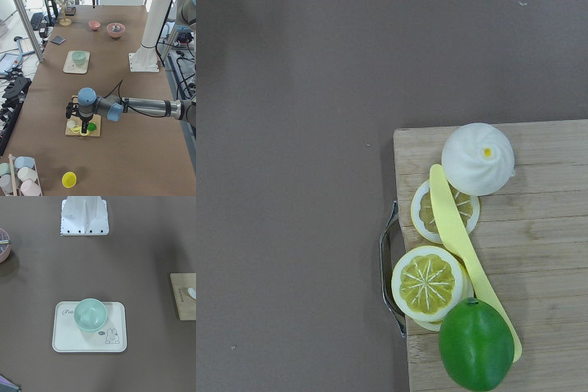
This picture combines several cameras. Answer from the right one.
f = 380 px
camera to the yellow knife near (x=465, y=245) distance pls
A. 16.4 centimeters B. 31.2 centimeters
B.

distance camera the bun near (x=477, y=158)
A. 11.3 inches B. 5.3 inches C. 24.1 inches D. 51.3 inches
A.

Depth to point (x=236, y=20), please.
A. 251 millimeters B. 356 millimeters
B.

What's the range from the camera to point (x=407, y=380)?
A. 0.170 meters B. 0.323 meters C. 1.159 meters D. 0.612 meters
B.

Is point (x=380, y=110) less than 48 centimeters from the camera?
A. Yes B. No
A.

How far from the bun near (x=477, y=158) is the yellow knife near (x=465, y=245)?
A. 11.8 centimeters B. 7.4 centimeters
B.

